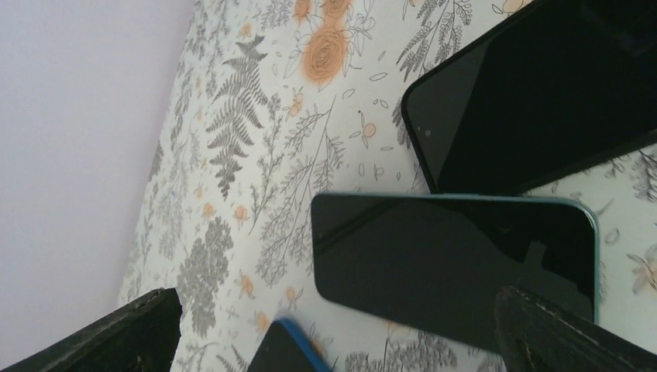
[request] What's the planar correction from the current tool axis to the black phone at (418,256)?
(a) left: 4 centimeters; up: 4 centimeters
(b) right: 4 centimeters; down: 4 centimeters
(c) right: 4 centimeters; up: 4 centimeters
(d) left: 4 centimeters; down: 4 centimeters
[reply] (b)
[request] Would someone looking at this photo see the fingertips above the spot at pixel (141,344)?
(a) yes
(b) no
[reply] (a)
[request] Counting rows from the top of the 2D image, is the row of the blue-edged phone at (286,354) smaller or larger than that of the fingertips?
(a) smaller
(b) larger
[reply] (b)
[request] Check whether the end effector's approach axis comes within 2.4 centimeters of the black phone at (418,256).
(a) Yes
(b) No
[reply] (b)
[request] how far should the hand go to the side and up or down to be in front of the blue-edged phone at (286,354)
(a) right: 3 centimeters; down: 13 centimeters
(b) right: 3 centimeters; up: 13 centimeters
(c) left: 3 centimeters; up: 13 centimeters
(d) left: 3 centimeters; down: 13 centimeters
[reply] (d)
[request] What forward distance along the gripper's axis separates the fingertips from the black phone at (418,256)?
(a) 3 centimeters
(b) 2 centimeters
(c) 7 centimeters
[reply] (c)
